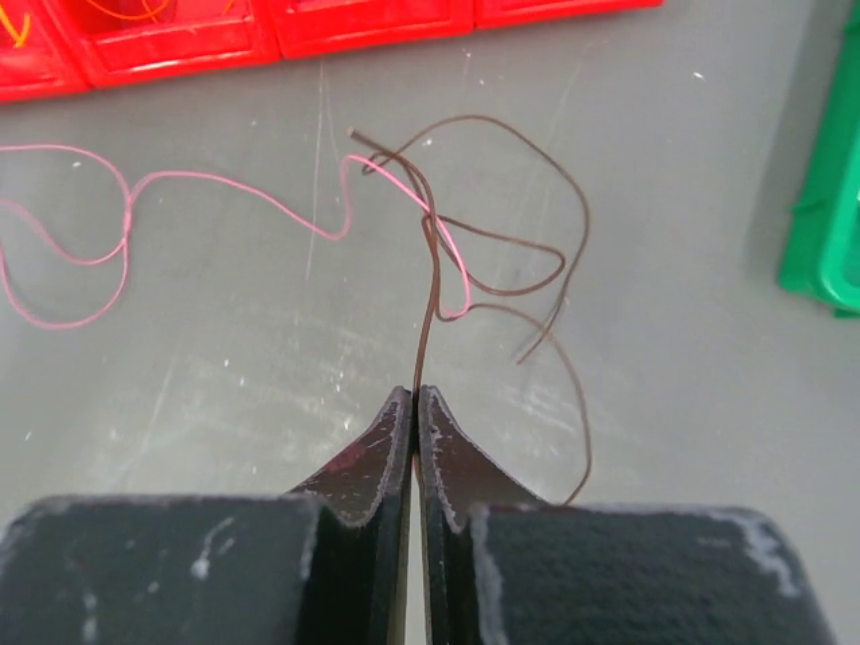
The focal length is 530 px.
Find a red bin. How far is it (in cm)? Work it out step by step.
Pixel: (126, 40)
Opposite edges: (67, 43), (276, 43)
Apparent span = 276 − 67 = 209 px
Actual span ≈ 12.0 cm
Depth = focal length × actual span / apparent span = 530 × 12.0 / 209 = 30.4 cm
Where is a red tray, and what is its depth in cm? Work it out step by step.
Pixel: (312, 27)
Opposite edges: (276, 28), (472, 28)
Apparent span = 472 − 276 = 196 px
Actual span ≈ 11.9 cm
Depth = focal length × actual span / apparent span = 530 × 11.9 / 196 = 32.2 cm
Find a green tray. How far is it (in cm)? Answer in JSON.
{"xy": [823, 251], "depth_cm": 28.7}
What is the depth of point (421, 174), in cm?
35.1
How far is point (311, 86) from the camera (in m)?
0.35
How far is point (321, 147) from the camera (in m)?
0.35
